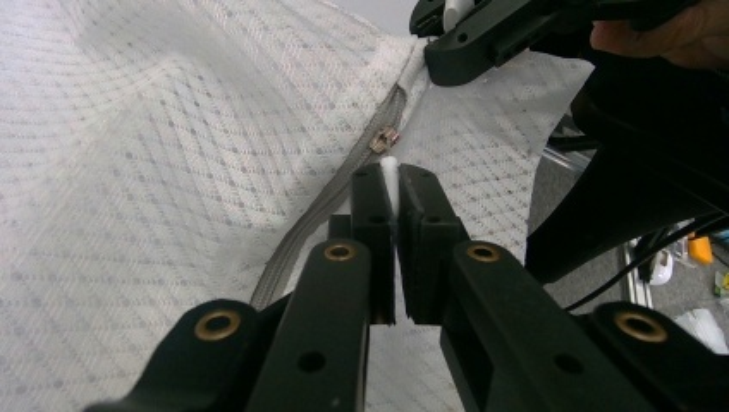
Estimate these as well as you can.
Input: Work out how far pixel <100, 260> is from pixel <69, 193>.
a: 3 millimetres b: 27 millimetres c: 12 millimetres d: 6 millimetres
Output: b
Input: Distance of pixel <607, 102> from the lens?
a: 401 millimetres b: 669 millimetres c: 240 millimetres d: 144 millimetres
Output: c
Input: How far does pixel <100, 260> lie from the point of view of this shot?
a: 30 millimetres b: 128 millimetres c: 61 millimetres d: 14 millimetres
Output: b
